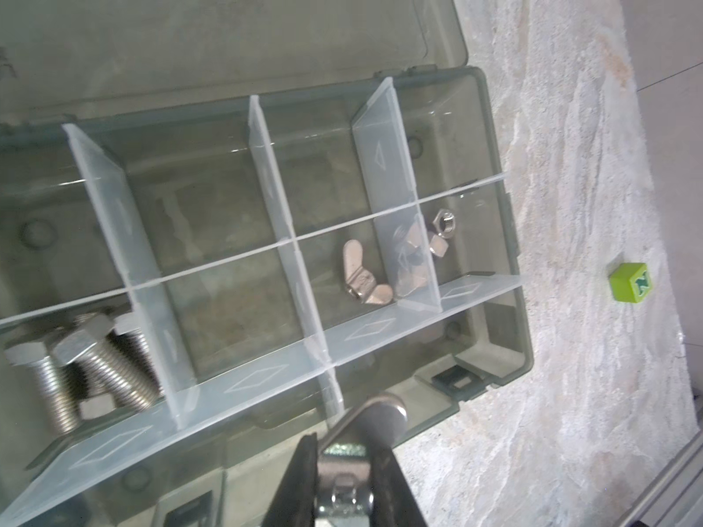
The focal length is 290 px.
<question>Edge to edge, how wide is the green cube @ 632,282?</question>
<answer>1.7 inches.</answer>
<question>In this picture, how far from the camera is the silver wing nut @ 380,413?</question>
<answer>3.7 inches.</answer>
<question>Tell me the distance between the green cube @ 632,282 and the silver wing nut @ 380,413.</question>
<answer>14.4 inches.</answer>
